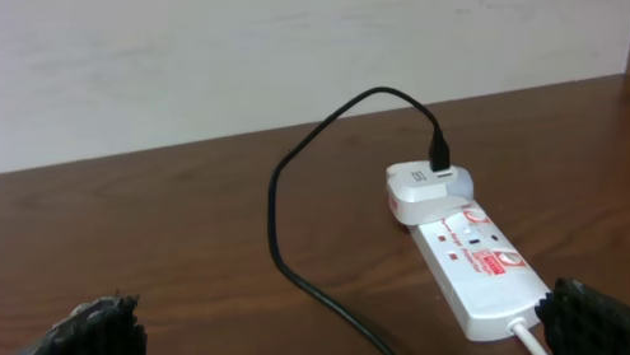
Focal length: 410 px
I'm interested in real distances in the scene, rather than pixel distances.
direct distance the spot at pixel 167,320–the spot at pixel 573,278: 31.6 cm
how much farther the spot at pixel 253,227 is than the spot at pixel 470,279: 12.6 cm
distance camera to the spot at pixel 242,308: 32.6 cm
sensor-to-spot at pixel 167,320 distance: 32.6 cm
